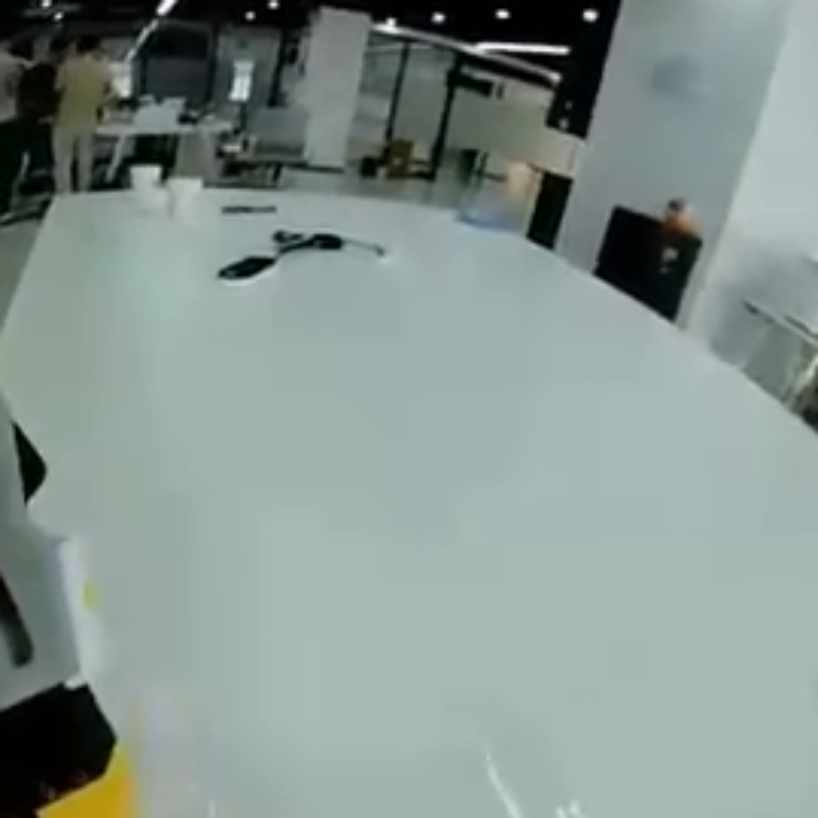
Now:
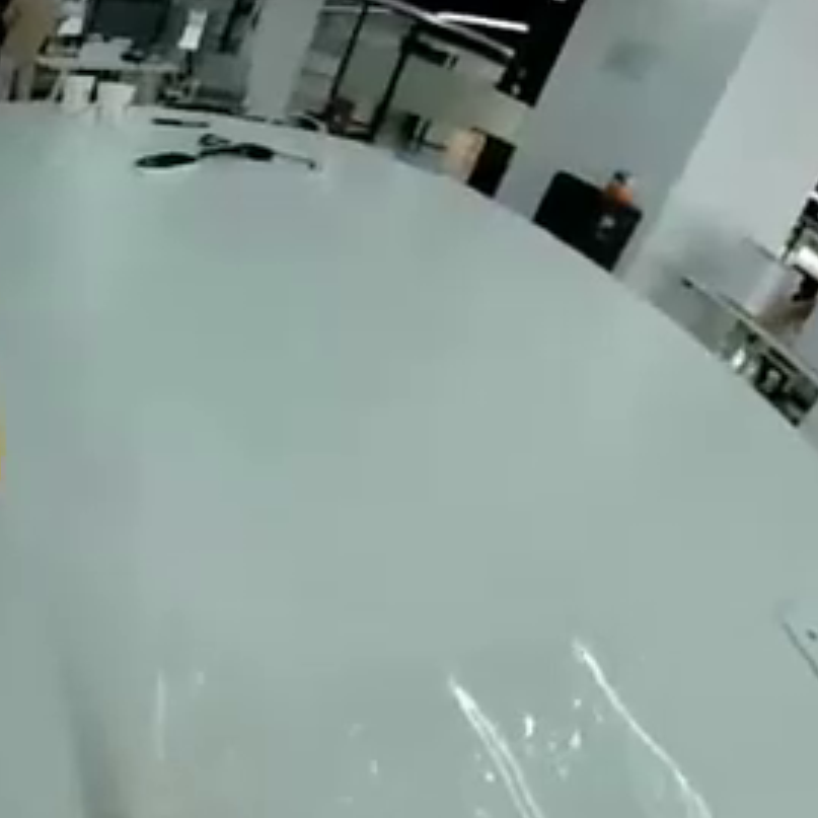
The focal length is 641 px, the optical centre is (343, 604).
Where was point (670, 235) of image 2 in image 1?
[731, 261]
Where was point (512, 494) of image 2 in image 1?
[567, 607]
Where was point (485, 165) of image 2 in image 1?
[543, 208]
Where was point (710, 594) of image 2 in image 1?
[744, 677]
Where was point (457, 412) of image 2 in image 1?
[521, 529]
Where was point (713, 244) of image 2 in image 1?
[772, 266]
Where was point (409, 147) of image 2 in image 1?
[469, 181]
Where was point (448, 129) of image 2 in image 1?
[506, 162]
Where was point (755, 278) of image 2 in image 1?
[816, 297]
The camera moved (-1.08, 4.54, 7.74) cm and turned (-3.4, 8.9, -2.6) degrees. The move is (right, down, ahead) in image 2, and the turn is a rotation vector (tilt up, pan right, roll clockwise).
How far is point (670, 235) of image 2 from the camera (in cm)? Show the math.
Same point in image 1: (731, 261)
Lens distortion: too large to triangulate
Depth ≈ 202.3 cm
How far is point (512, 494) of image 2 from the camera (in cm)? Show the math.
Same point in image 1: (567, 607)
Lens distortion: too large to triangulate
Depth ≈ 35.0 cm
